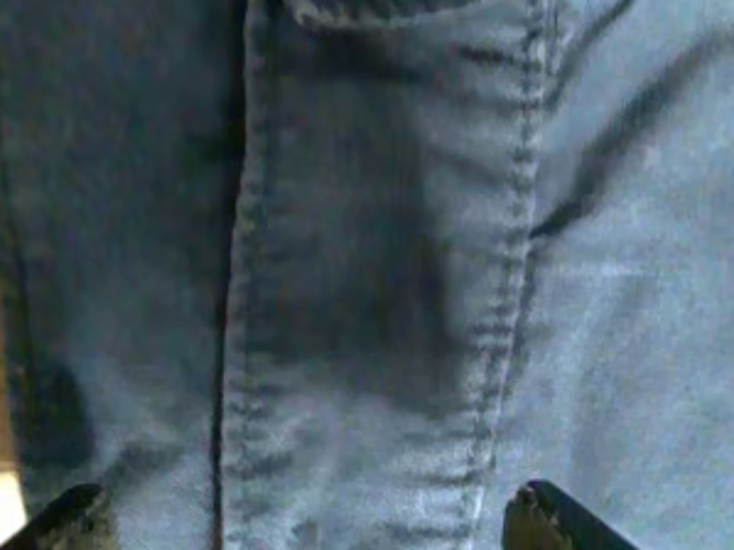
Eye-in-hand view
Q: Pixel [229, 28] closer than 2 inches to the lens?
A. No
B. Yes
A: A.
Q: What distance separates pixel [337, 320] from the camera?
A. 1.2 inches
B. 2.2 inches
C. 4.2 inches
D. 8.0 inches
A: C.
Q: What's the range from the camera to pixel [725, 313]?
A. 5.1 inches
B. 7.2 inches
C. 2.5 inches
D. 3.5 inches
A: A.
